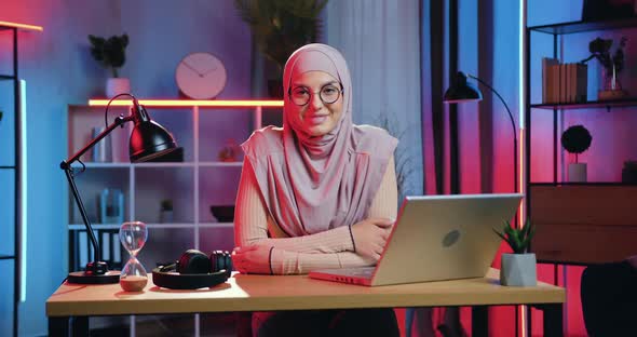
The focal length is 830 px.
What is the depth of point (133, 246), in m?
1.921
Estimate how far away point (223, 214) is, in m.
5.211
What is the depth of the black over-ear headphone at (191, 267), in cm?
196.7
